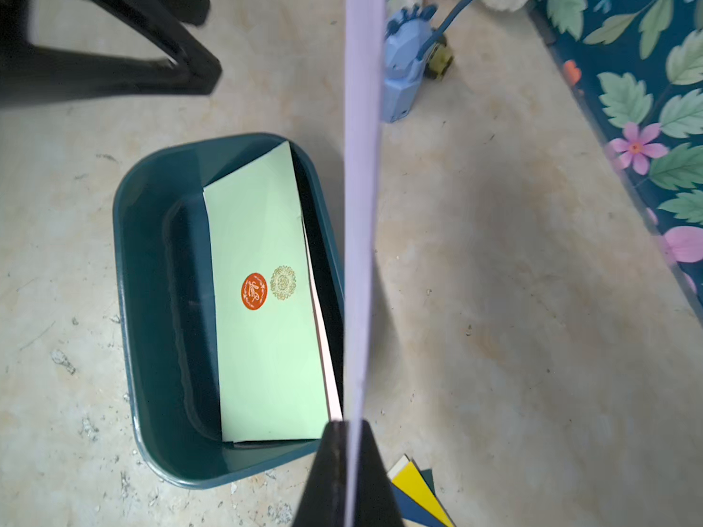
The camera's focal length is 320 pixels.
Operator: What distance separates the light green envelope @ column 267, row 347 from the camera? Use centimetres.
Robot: 25.0
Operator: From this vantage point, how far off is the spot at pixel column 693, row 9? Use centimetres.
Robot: 33.6
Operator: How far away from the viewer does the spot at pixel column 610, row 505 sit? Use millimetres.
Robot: 319
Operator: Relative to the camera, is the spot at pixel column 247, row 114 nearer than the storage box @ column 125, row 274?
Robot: No
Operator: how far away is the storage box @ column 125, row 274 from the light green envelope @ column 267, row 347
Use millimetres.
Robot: 121
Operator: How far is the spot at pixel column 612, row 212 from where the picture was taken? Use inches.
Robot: 15.9
